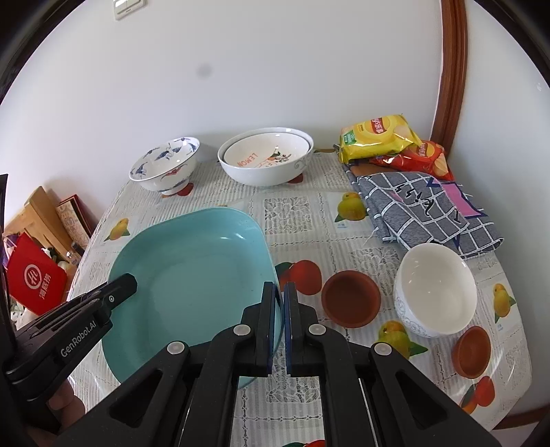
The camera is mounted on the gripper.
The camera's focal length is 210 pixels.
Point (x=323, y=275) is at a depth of 27.9 centimeters.
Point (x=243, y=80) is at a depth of 39.1 centimeters.
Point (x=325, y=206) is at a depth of 36.4 centimeters.
